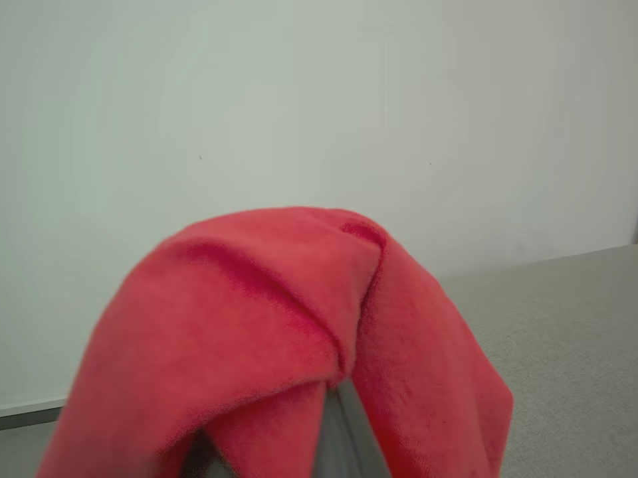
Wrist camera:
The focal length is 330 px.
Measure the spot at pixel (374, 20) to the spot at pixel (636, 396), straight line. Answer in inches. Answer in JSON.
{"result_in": 29.3}
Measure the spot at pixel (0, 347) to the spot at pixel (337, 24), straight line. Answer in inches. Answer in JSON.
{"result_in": 38.9}
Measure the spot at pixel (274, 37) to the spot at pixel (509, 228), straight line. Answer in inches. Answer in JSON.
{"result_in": 30.3}
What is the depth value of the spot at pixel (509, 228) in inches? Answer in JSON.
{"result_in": 37.3}
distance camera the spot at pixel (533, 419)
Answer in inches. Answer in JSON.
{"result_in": 12.2}
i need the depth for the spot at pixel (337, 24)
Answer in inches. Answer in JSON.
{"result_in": 27.0}
